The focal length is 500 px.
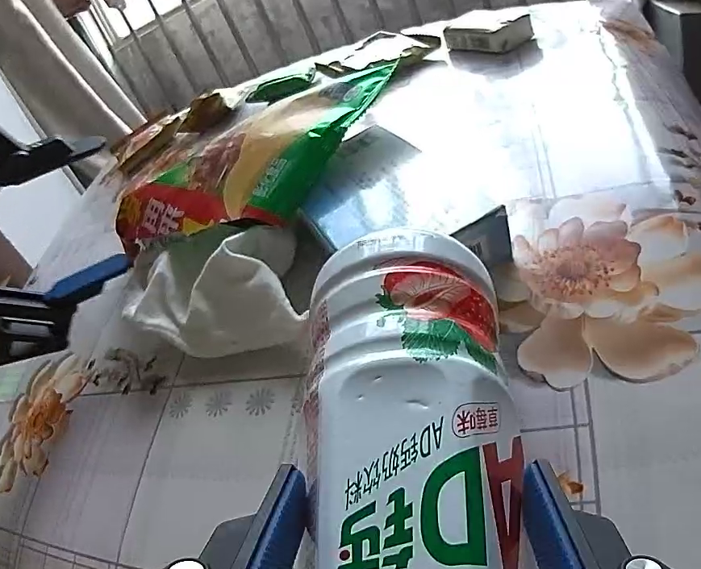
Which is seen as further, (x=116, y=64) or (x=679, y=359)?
(x=116, y=64)

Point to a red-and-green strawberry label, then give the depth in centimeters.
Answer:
(444, 308), 12.6 centimeters

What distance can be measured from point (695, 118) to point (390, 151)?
0.206 metres

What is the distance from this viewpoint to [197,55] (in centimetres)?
207.1

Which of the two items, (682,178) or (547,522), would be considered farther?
(682,178)

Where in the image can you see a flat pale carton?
(488, 31)

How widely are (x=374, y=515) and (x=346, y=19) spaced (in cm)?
219.0

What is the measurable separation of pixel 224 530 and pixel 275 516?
0.037ft

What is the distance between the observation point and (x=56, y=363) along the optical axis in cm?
32.5

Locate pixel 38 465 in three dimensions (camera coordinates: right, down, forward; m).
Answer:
(-0.202, 0.103, 0.254)

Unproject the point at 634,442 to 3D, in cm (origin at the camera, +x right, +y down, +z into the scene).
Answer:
(9.2, 5.0, 13.8)

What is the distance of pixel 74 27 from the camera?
1321 millimetres

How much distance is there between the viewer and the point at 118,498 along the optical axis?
20.9 centimetres

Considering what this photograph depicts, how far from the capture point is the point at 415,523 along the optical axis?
89 mm

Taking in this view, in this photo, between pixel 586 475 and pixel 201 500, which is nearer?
pixel 586 475

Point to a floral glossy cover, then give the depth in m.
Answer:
(649, 392), 0.147 m

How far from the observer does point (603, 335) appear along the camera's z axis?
0.171m

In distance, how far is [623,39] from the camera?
0.365 metres

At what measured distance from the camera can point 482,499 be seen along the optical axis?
0.092m

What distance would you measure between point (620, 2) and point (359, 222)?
1.586 ft
